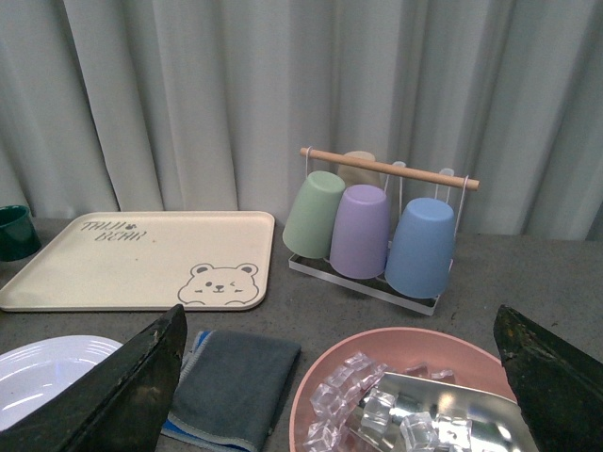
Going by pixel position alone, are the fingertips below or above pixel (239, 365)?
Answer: above
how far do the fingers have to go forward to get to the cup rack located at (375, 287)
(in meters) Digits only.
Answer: 0.337
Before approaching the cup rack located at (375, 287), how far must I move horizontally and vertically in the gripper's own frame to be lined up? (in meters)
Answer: right by 0.093, down by 0.261
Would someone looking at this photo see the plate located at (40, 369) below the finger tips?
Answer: yes
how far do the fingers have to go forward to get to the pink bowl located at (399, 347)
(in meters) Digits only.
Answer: 0.171
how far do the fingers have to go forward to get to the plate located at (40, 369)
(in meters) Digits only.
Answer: 0.193
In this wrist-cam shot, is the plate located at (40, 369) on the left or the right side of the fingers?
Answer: left
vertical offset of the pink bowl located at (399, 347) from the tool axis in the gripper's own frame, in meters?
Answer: down by 0.198
